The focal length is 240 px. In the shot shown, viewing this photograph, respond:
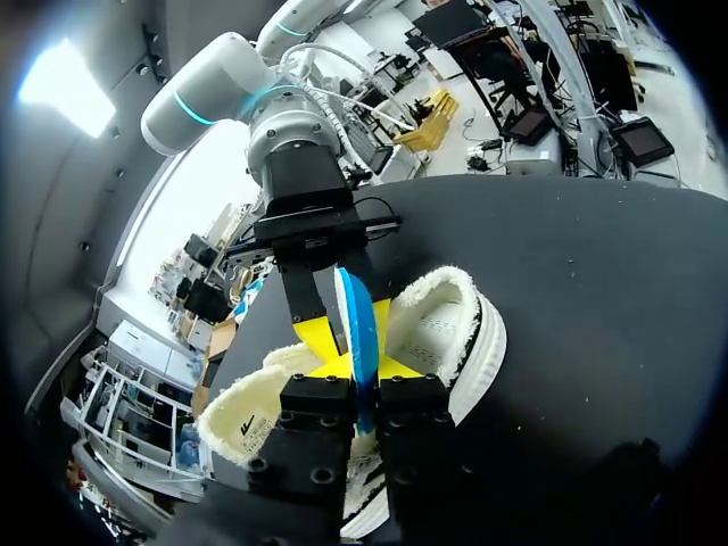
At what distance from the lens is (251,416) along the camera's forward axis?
0.10 m

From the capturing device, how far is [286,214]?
16.1 centimetres

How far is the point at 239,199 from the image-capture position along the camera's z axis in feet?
12.93

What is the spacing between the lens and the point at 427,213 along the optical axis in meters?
0.26

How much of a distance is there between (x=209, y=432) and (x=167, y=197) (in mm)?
4963

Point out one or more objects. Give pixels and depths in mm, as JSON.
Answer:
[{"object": "thin blue insole", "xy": [361, 313], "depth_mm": 95}]

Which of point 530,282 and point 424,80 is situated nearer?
point 530,282

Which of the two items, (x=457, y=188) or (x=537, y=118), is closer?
(x=457, y=188)

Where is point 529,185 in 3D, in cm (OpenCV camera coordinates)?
(15.1, -7.5, 17.7)

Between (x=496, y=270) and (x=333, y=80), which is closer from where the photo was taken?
(x=496, y=270)

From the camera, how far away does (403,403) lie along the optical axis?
0.07 meters

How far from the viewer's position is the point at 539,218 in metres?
0.16

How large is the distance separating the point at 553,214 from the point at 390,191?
246 millimetres

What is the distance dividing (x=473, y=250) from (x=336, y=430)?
0.580 ft

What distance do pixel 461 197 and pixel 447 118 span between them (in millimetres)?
2387

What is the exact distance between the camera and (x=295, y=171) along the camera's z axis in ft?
0.54

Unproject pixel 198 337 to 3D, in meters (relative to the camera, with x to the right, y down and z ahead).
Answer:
(-2.604, 1.094, 2.954)

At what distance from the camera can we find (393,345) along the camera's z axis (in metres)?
0.15
